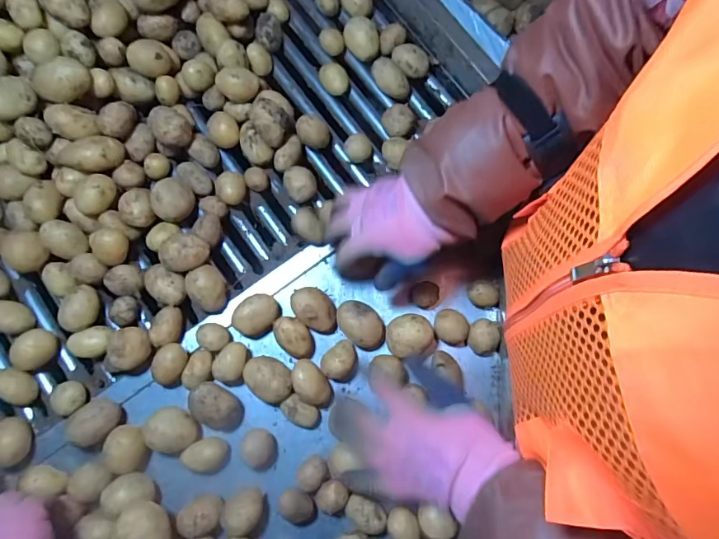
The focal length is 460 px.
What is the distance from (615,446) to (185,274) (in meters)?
0.439

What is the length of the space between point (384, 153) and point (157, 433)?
0.403m

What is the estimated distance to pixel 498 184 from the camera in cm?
37.7

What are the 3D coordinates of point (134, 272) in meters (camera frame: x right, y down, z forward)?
(-0.251, 0.003, 0.513)

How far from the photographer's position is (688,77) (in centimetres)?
19.8

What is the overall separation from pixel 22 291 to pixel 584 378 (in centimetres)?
58.9

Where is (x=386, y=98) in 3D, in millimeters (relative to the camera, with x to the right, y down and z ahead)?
(35, -223, 599)

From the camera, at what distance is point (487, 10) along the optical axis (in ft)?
2.500

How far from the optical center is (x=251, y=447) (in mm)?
476

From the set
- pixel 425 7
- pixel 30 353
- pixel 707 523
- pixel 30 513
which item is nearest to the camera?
pixel 707 523

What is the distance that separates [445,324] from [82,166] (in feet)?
1.448

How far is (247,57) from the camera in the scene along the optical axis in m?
0.575

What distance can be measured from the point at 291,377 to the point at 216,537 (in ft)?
0.604

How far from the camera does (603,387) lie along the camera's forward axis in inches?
9.41

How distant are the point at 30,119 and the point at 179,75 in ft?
0.555

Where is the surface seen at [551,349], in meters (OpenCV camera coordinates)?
(0.124, 0.052, 0.298)

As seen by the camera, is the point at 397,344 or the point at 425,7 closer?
the point at 397,344

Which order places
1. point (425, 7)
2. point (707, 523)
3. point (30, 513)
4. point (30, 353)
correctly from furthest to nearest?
point (425, 7) > point (30, 353) > point (30, 513) > point (707, 523)

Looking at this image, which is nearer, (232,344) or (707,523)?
(707,523)

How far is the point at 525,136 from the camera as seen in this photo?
36.8cm

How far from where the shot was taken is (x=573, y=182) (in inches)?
11.48

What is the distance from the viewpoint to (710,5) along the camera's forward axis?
0.193 metres
